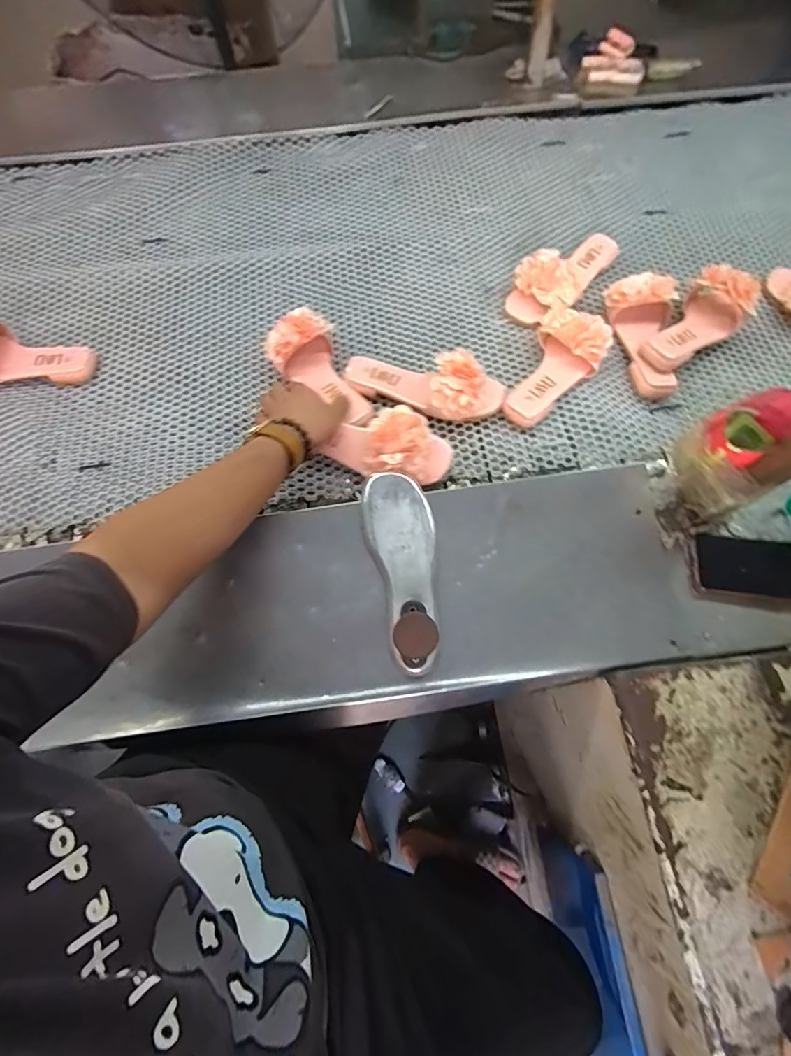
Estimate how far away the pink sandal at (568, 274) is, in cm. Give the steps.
Edges: (503, 307), (618, 246)
Physical span ~ 21.6 cm
Span in pixels = sqrt((618 - 503)**2 + (307 - 246)**2) = 130 px
Focal length ~ 460 px
Depth = focal length * physical span / span in pixels = 460 * 21.6 / 130 = 76.4 cm
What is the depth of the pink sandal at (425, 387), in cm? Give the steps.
Edges: (360, 392), (501, 384)
Physical span ~ 21.1 cm
Span in pixels = sqrt((501 - 360)**2 + (392 - 384)**2) = 141 px
Depth = focal length * physical span / span in pixels = 460 * 21.1 / 141 = 68.8 cm
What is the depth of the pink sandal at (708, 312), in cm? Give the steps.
Edges: (745, 272), (659, 372)
Physical span ~ 20.2 cm
Span in pixels = sqrt((745 - 659)**2 + (372 - 272)**2) = 132 px
Depth = focal length * physical span / span in pixels = 460 * 20.2 / 132 = 70.4 cm
